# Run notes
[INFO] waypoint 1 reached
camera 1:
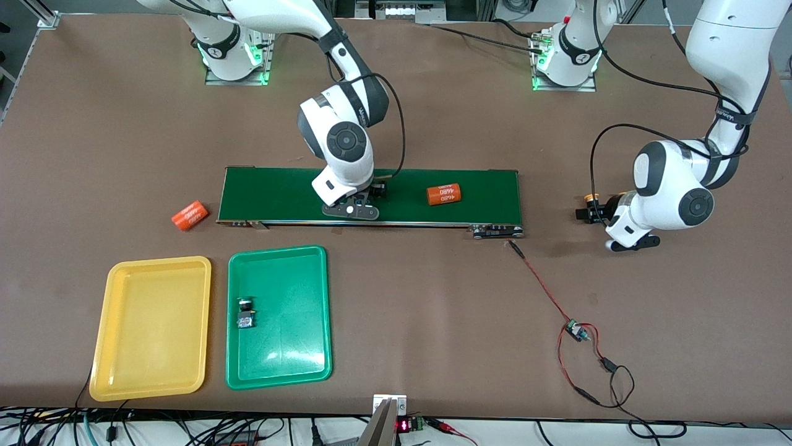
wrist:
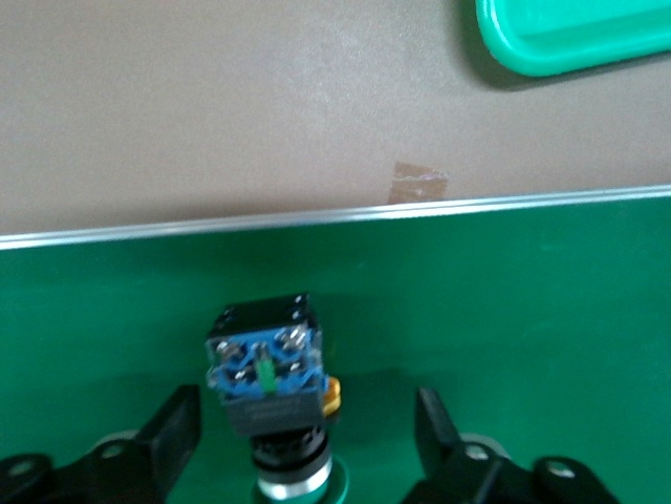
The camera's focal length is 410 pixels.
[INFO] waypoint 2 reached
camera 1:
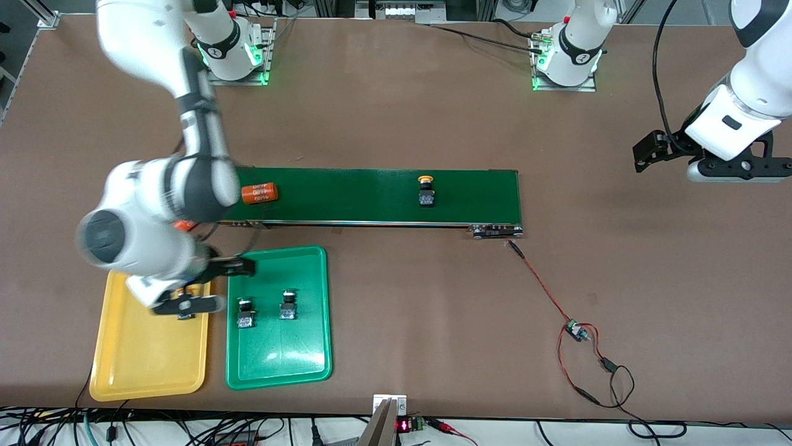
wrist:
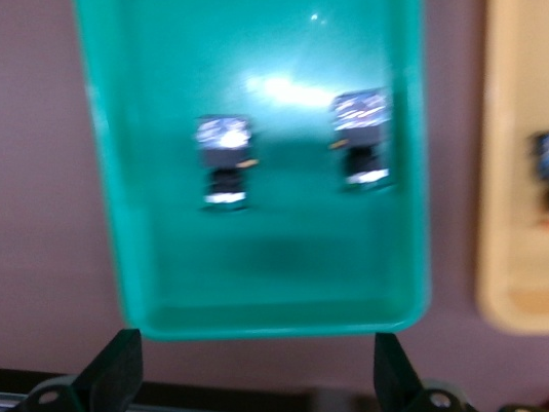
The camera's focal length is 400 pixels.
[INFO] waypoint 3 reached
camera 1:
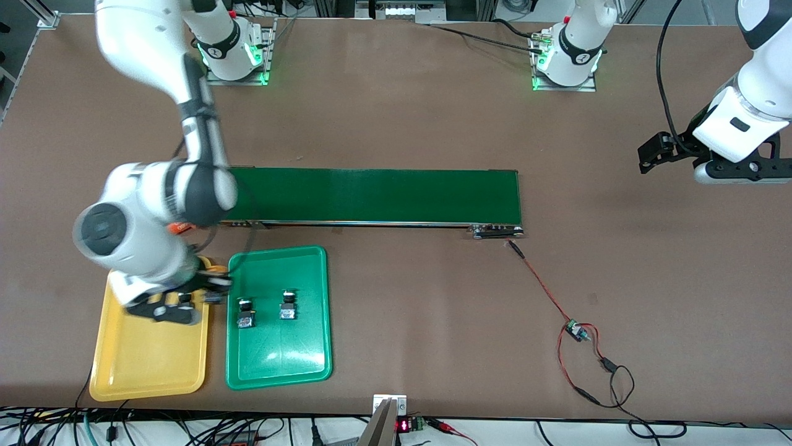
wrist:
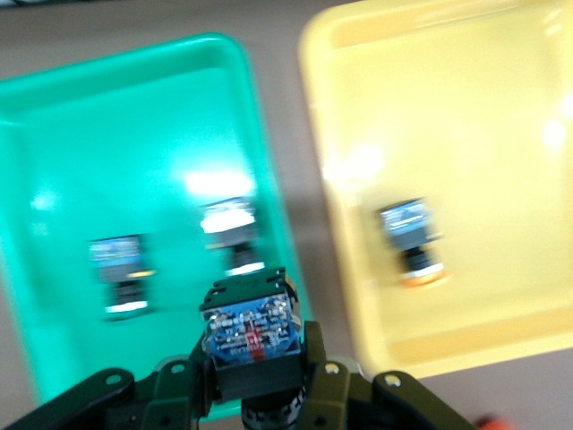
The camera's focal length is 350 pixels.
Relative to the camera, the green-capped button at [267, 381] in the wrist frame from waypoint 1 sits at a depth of 5.1 inches.
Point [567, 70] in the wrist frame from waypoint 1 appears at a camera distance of 7.3 inches.
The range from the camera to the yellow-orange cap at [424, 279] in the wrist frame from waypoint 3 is 12.1 inches.
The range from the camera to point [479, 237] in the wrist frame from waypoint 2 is 12.7 inches.
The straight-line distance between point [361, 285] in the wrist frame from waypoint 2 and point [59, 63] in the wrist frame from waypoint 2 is 12.3 inches.
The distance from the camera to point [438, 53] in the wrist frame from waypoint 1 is 7.8 inches.
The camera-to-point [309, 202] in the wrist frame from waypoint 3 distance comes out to 12.8 inches.
